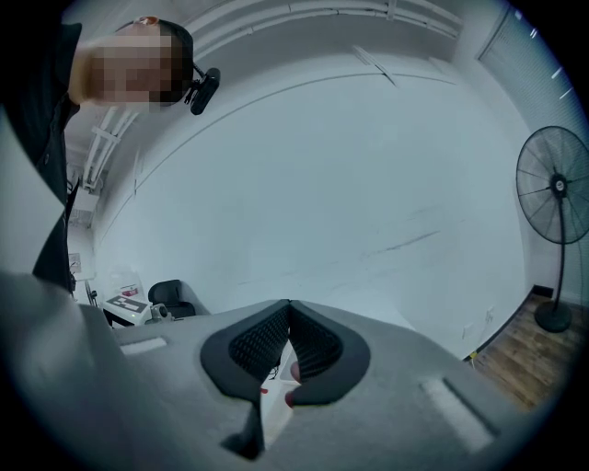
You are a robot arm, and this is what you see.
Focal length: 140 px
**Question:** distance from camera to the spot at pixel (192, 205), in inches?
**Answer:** The spot at pixel (192, 205) is at a depth of 29.5 in.

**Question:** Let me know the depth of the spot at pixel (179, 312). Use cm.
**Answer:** From the viewpoint of this photo, the spot at pixel (179, 312) is 66.1 cm away.

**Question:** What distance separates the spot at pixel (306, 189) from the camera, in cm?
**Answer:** In this image, the depth of the spot at pixel (306, 189) is roughly 61.2 cm.

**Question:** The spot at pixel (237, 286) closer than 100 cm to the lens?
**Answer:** Yes.

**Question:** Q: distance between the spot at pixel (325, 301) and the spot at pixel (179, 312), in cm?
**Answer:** The direct distance between the spot at pixel (325, 301) and the spot at pixel (179, 312) works out to 88.9 cm.

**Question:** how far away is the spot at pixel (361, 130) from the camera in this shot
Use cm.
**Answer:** From the viewpoint of this photo, the spot at pixel (361, 130) is 55.8 cm away.

